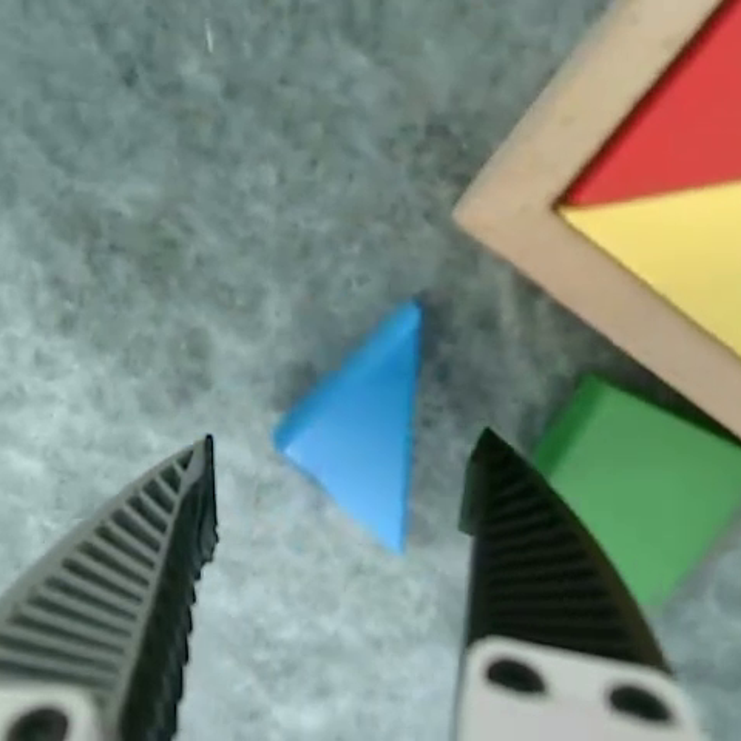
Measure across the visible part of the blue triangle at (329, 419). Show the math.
Actual span: about 2.4 cm
Endpoints: (284, 416), (412, 426)
Apparent span = sqrt((412 - 284)^2 + (426 - 416)^2) = 128 px
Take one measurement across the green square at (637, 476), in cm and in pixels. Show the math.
Actual span: about 3.7 cm
Endpoints: (560, 411), (714, 541)
Apparent span = sqrt((714 - 560)^2 + (541 - 411)^2) = 202 px
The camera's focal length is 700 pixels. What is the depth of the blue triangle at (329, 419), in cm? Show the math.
Distance = focal length * actual span / apparent span = 700 * 2.4 / 128 = 13.1 cm
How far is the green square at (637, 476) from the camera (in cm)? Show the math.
Distance = focal length * actual span / apparent span = 700 * 3.7 / 202 = 12.8 cm
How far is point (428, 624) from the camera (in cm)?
14.9
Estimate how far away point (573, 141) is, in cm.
10.2
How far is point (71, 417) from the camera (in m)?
0.133
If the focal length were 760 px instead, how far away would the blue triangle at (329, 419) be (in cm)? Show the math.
Distance = focal length * actual span / apparent span = 760 * 2.4 / 128 = 14.2 cm
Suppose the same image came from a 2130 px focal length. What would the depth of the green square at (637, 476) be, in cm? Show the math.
Distance = focal length * actual span / apparent span = 2130 * 3.7 / 202 = 39.0 cm
